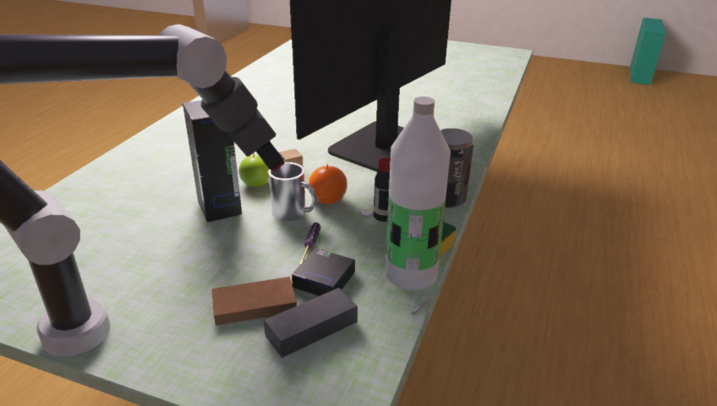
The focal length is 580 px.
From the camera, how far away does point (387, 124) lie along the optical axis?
133.2 cm

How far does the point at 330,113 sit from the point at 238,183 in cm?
23.8

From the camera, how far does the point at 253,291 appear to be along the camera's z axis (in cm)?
91.6

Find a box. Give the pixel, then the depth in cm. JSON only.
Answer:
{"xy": [252, 300], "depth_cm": 89.8}

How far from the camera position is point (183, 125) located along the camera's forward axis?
1483mm

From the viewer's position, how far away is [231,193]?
110.4 centimetres

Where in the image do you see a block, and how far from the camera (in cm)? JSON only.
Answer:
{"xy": [310, 321], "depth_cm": 84.2}

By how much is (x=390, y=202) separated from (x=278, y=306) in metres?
0.233

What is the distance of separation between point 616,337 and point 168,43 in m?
1.534

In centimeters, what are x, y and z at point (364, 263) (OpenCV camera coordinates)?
(1.1, 10.5, 101.3)

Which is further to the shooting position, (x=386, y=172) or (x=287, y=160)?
(x=287, y=160)

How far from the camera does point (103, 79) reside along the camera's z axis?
0.737 meters

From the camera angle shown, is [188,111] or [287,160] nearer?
[188,111]

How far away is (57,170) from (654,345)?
7.933ft

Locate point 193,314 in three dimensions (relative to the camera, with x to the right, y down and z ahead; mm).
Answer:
(-255, 171, 901)

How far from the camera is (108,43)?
71.9cm

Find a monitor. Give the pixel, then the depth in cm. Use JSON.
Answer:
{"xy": [362, 65], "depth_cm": 122.1}

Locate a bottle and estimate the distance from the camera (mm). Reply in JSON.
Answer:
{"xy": [381, 190], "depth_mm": 1088}

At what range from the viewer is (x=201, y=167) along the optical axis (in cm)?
105.3

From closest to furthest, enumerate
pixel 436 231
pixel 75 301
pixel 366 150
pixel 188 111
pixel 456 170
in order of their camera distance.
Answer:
pixel 75 301
pixel 436 231
pixel 188 111
pixel 456 170
pixel 366 150

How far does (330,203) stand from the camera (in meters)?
1.159
